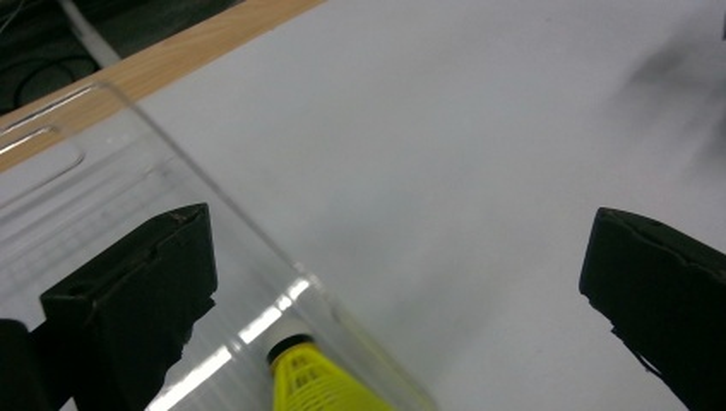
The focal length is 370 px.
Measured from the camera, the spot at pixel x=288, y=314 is 8.7 inches away.
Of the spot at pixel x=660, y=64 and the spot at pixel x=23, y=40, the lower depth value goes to the spot at pixel x=660, y=64.
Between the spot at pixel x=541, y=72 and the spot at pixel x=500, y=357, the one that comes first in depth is the spot at pixel x=500, y=357.
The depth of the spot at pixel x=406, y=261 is 9.4 inches.
